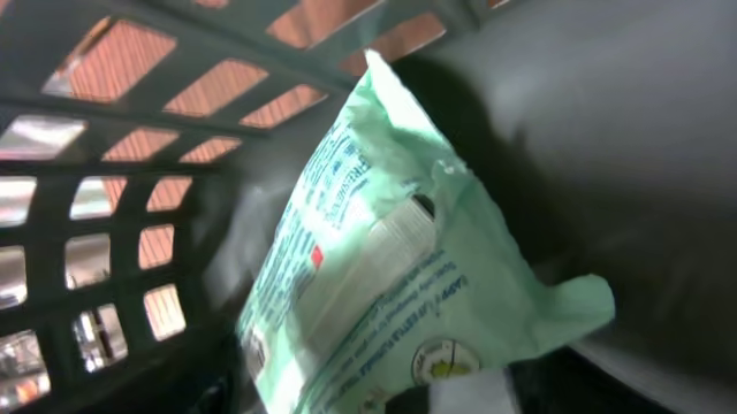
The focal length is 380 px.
How far the fingers are from the teal packet? Report lengths in millimetres. Reply in plain English. Answer: It's 31 mm.
